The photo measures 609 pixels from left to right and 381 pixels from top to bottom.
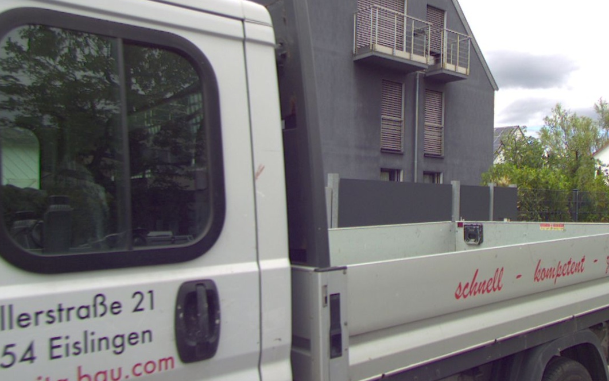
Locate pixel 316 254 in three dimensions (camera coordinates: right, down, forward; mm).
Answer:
(96, 482, 4451)

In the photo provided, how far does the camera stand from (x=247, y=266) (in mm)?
4092

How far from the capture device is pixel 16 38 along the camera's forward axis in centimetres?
143

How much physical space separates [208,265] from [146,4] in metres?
2.61

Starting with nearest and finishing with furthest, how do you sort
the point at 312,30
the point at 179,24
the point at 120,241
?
the point at 179,24 < the point at 312,30 < the point at 120,241

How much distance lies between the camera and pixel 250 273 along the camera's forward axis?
4091 mm

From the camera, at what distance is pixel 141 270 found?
10.3 feet

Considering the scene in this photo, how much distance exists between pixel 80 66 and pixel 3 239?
0.54 m

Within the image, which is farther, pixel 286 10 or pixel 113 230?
pixel 286 10

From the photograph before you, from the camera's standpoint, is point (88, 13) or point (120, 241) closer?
point (88, 13)

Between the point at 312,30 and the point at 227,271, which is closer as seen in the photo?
the point at 312,30

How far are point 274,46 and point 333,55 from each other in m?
0.20

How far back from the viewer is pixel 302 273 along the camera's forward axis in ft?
14.4

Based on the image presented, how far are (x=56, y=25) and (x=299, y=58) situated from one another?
2.18ft

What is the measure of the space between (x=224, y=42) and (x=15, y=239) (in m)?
0.84

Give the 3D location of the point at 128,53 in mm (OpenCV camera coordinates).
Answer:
(-477, -357, 1589)

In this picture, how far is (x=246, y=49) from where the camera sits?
1746mm

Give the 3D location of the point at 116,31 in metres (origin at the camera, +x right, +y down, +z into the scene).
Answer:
(-0.49, -0.40, 1.54)

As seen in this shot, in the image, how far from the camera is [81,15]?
153 cm

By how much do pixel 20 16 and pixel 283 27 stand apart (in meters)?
0.79

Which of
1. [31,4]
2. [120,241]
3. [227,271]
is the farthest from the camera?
[227,271]

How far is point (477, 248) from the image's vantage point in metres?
5.37

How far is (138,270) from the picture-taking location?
3119 mm
